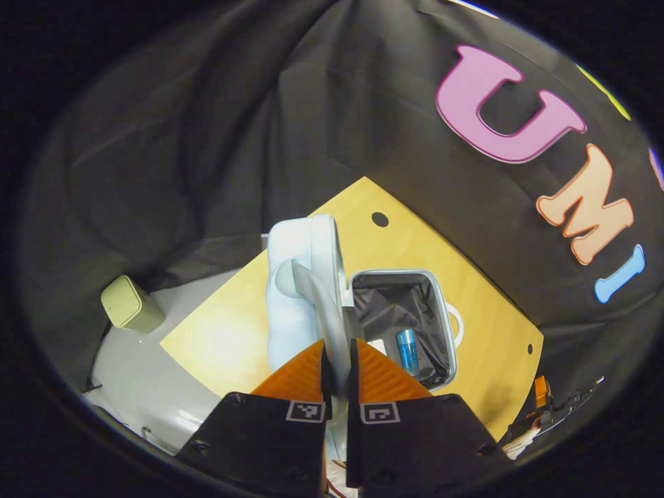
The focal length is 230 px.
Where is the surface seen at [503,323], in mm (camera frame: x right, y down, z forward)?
(582, 288, 546)

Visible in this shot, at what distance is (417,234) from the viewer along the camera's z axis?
0.646 meters

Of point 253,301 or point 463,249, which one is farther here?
point 463,249

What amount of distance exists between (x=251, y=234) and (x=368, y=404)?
1080 millimetres

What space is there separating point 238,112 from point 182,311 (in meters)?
1.030

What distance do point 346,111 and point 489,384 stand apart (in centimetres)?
101.0

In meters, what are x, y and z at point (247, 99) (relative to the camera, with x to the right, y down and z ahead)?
(-0.256, -0.495, 0.469)

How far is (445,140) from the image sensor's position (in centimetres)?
43.9

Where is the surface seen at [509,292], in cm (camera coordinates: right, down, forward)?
(64.0, 17.6, 59.9)

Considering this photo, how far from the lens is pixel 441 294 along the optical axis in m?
0.442

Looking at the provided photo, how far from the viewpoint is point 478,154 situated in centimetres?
40.3

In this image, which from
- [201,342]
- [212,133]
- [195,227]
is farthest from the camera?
[195,227]

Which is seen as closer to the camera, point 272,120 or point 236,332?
point 236,332

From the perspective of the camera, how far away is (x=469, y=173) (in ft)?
1.527

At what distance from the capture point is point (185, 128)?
0.394 m

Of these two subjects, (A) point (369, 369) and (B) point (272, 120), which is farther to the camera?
(B) point (272, 120)

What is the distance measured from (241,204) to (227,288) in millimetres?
586

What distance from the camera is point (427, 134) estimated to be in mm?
459

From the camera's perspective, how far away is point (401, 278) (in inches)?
18.51

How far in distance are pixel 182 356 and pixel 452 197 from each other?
0.781 m

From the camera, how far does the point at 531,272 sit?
492 millimetres

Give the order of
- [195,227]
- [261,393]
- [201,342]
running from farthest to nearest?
1. [195,227]
2. [201,342]
3. [261,393]

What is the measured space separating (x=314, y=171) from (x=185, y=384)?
1276 mm
